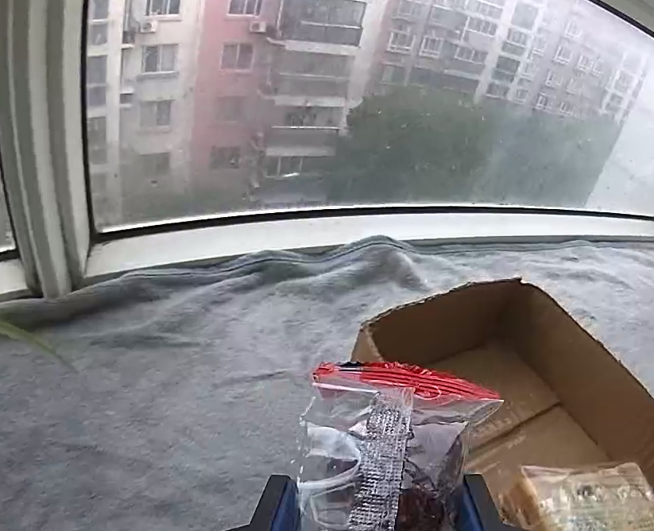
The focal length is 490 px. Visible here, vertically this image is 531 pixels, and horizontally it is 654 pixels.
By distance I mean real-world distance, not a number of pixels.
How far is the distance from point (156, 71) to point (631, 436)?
45.5 centimetres

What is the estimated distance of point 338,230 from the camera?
47.5cm

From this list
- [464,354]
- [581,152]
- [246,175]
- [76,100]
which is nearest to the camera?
[76,100]

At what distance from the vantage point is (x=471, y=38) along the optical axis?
0.419 metres

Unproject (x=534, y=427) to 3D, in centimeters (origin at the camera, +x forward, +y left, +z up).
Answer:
(32.7, -15.5, -11.7)

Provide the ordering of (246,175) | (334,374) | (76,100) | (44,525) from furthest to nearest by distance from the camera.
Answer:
(246,175) > (76,100) > (44,525) > (334,374)

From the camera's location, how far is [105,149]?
362 mm

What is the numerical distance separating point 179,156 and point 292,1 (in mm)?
156

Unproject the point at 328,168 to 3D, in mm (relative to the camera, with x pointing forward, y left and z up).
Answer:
(459, 0, 93)

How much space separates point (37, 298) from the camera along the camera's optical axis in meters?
0.339

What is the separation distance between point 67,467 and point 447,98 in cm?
44.5

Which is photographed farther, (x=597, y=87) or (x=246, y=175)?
(x=597, y=87)

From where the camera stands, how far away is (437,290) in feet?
1.486

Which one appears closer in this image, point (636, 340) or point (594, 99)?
point (636, 340)

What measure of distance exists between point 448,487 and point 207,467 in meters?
0.205

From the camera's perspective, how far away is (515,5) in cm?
40.6

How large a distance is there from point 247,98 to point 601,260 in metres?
0.485

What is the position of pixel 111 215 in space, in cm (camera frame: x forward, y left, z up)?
(39.7, 18.6, 4.9)

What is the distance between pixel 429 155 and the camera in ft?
1.619

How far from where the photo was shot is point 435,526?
0.324 ft

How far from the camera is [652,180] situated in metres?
0.661

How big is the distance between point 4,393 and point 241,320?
192 millimetres

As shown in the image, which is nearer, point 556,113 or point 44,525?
point 44,525
